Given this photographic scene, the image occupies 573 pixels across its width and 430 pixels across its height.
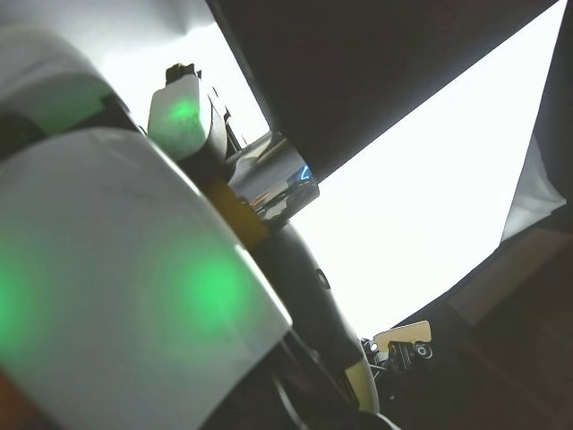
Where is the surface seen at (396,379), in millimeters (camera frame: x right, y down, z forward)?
(112, 158, 335)

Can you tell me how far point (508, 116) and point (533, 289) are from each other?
183.6 cm

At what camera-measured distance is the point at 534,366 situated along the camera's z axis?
1708mm

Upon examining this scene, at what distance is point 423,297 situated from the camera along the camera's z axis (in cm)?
66.1

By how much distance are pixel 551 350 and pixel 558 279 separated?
1.416 ft

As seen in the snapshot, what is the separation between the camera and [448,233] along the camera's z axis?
0.543m

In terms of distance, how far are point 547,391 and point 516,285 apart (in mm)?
622

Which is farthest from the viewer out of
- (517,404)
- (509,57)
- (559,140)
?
(517,404)

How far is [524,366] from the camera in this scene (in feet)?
5.656

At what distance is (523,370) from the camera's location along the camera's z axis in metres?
1.721

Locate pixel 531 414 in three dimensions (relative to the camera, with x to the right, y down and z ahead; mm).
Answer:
(1325, 984, 1635)

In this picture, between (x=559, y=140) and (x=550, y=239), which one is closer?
(x=559, y=140)

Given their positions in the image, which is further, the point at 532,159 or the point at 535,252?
the point at 535,252

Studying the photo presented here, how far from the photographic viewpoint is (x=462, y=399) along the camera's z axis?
176.7cm

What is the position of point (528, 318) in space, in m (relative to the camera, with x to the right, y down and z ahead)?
(1.415, 0.475, 1.770)

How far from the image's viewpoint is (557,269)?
1.764m

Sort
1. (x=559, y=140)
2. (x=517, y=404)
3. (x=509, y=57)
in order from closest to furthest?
(x=509, y=57) → (x=559, y=140) → (x=517, y=404)

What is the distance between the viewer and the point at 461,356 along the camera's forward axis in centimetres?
182.1

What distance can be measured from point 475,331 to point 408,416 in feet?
2.224

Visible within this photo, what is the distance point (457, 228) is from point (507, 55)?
0.287 meters

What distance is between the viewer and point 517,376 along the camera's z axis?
172.1 cm

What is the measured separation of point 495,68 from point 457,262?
38.7 cm

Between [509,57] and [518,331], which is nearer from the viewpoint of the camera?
[509,57]
